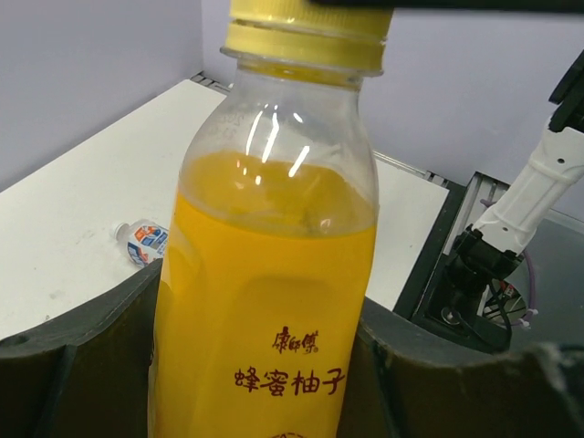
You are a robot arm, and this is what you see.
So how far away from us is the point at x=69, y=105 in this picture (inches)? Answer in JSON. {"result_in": 29.2}
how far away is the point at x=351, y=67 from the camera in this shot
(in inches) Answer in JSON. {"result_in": 3.0}
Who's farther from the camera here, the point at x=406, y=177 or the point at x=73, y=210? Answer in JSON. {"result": "point at x=406, y=177"}
